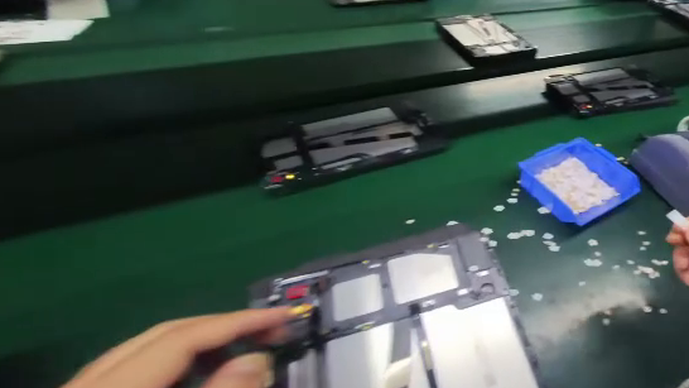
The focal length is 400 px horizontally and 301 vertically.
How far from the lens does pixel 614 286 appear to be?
1.470 ft

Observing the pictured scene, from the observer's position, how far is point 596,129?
24.28 inches

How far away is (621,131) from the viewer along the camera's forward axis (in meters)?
0.598

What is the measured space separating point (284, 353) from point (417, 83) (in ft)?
2.022

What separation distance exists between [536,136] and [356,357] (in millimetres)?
482

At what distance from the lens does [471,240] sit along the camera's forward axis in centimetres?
34.8

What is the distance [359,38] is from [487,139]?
46.2 cm

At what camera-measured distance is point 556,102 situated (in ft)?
2.264

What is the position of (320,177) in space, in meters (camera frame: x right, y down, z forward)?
(-0.032, -0.030, 0.650)

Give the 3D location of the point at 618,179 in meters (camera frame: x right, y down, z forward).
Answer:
(0.357, -0.004, 0.500)

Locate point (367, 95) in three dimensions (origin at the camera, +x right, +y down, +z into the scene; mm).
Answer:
(22, -225, 774)

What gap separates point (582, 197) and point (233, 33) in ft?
2.803

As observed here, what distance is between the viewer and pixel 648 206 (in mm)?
486

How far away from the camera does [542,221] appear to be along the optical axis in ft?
1.747

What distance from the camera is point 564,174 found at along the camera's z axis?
560 mm

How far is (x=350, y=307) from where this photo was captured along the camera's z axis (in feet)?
1.123
